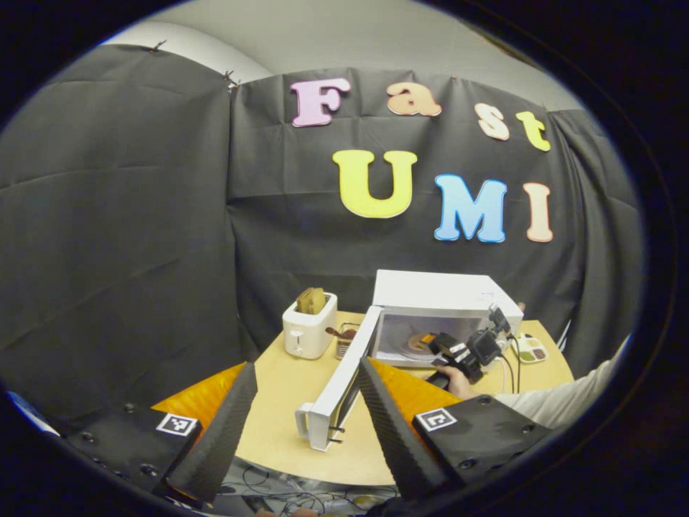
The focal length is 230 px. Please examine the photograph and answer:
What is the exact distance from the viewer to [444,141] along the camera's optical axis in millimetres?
832

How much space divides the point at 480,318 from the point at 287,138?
1.082 m

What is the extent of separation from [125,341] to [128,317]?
0.099 m

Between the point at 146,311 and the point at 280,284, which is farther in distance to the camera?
the point at 280,284

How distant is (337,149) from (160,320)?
104.6 centimetres

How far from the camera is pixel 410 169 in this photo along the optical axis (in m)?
0.888

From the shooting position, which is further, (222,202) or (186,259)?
(222,202)

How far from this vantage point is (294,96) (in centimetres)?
83.9

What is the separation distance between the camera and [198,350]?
28.99 inches

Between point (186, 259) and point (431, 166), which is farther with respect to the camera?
point (431, 166)

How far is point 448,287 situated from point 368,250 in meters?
0.407

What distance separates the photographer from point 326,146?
2.923 ft

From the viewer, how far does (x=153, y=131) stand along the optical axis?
1.519 ft

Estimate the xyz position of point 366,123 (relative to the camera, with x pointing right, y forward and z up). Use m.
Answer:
(0.129, 0.858, 0.680)

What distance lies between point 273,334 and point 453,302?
0.891m

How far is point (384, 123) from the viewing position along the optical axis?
0.851 m

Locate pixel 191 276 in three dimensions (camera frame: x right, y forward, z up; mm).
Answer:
(-578, 733, -80)

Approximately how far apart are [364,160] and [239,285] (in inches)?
34.51

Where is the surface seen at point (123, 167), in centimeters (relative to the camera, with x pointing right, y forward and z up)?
(-65.5, 39.5, 33.4)

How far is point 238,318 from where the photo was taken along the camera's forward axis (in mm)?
1012

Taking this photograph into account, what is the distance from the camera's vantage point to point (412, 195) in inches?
36.09
